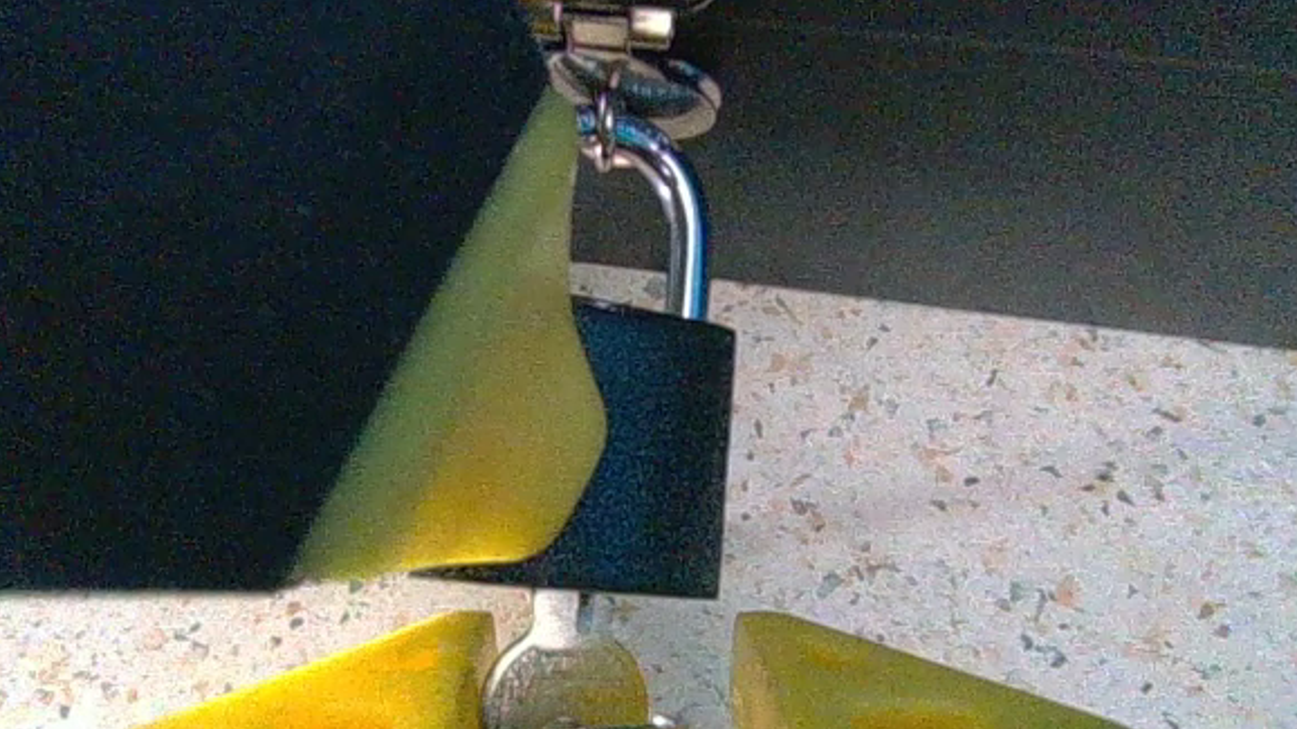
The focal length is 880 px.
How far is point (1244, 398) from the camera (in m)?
0.136
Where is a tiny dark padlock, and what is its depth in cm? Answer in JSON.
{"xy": [640, 532], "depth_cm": 8.4}
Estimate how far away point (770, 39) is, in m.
0.088
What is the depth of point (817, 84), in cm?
9.4
